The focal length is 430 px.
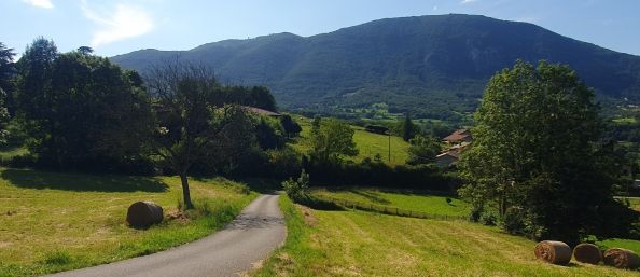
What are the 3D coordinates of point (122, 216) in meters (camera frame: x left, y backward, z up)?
(11.62, -24.67, -4.59)

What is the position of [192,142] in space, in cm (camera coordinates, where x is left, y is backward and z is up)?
(970, -3239, -39)

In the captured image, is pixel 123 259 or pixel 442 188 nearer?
pixel 123 259

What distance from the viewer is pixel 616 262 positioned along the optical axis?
64.5 feet

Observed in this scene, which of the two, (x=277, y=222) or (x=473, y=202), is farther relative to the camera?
(x=473, y=202)

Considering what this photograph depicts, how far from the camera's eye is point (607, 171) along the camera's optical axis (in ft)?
89.8

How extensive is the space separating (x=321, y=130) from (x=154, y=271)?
62.3 m

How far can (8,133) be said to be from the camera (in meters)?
52.1

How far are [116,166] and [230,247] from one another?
4231cm

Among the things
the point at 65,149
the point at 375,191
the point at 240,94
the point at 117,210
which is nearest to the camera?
the point at 117,210

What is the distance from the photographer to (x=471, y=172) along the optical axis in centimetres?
3452

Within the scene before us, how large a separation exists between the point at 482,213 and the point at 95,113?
146 ft

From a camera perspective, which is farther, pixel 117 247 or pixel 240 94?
pixel 240 94

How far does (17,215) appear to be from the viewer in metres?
25.0

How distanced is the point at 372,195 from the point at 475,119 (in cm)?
2780

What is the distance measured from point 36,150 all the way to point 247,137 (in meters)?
30.0

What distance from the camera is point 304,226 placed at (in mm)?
26745

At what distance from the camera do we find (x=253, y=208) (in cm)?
3589

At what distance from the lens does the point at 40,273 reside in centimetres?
1238

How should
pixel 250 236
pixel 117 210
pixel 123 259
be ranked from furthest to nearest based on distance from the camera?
pixel 117 210 → pixel 250 236 → pixel 123 259

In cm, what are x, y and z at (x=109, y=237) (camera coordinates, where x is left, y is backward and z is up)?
(986, -1956, -466)

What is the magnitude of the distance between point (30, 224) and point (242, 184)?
1444 inches

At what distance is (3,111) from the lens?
5085cm
